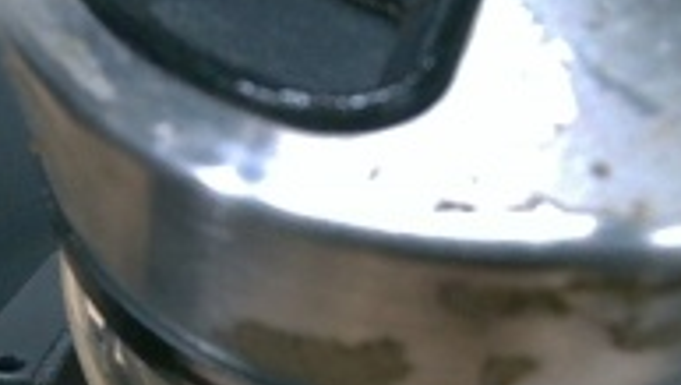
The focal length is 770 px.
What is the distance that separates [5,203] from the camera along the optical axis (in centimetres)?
20.4

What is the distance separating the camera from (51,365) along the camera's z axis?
7.1cm

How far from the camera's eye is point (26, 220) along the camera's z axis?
201mm

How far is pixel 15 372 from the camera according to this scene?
0.230ft

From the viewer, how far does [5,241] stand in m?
0.20

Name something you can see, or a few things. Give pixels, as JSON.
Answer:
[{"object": "worn metal lid", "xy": [495, 111]}]

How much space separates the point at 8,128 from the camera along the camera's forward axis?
0.731 feet
